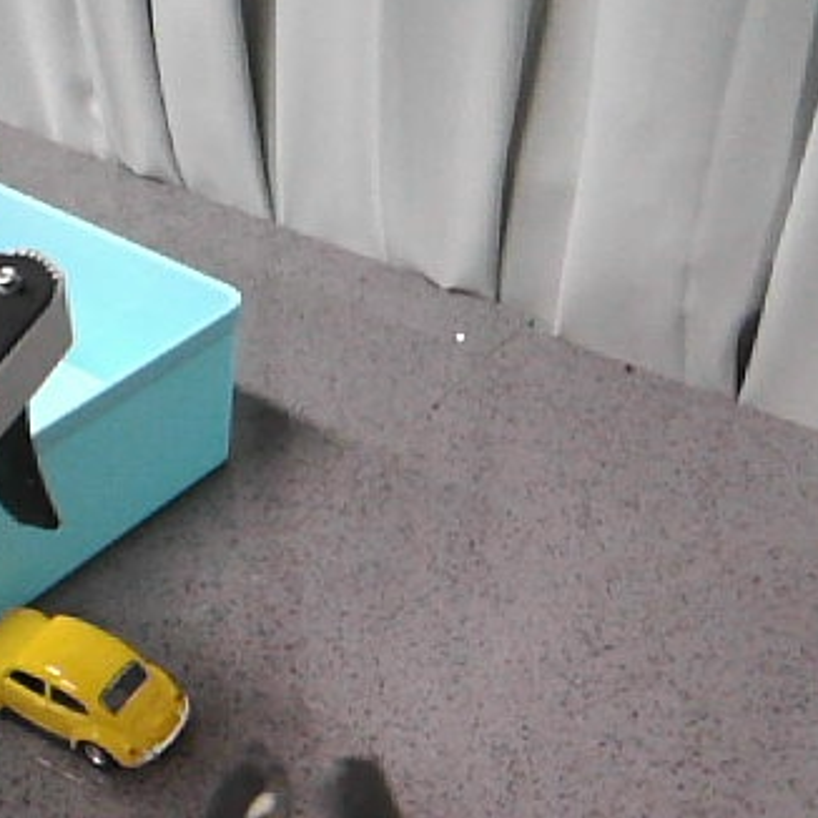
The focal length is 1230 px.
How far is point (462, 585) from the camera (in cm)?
59.6
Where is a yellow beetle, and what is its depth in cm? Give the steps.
Position in the image: (58, 671)
Edges: (48, 732), (102, 630)
Span in pixels = sqrt((102 - 48)^2 + (732 - 630)^2) = 115 px
Real span ≈ 4.8 cm
Depth = focal length * real span / span in pixels = 1230 * 4.8 / 115 = 51.3 cm
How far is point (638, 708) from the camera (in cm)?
53.7
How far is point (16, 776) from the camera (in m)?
0.518
